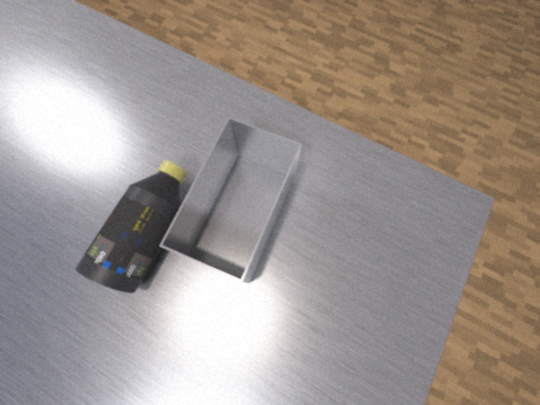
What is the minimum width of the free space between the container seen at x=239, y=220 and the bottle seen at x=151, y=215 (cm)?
2.0 centimetres.

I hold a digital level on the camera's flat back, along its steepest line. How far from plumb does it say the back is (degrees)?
73 degrees.

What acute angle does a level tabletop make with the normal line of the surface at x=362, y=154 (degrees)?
90 degrees.

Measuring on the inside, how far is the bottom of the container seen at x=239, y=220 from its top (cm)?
8.0 centimetres.

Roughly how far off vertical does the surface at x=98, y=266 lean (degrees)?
87 degrees.

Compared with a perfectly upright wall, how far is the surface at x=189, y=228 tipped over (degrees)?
0 degrees.

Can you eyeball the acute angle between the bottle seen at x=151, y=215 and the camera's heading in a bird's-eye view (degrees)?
25 degrees.

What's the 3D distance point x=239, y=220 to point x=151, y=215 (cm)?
9.9 centimetres.

